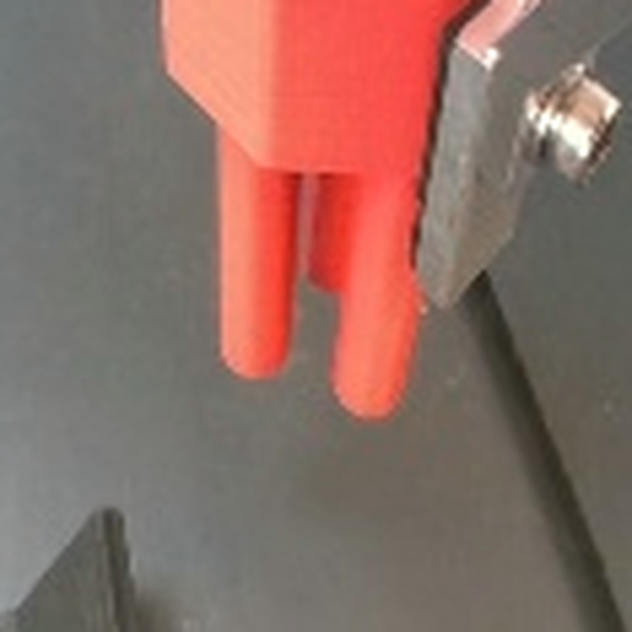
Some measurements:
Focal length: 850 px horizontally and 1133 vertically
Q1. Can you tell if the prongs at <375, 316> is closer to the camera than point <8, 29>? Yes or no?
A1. Yes

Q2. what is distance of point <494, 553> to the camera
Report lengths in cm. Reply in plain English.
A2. The camera sees point <494, 553> at a depth of 23.4 cm.

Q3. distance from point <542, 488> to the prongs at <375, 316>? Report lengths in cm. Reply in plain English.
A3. Going straight from point <542, 488> to the prongs at <375, 316> covers 10.0 cm.

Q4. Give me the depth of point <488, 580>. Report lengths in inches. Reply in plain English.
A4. Point <488, 580> is at a depth of 9.1 in.

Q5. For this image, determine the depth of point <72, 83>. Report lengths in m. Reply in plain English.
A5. Point <72, 83> lies at roughly 0.304 m from the camera.

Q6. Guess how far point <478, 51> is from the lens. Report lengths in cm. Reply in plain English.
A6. Point <478, 51> appears at a camera distance of 10.9 cm.

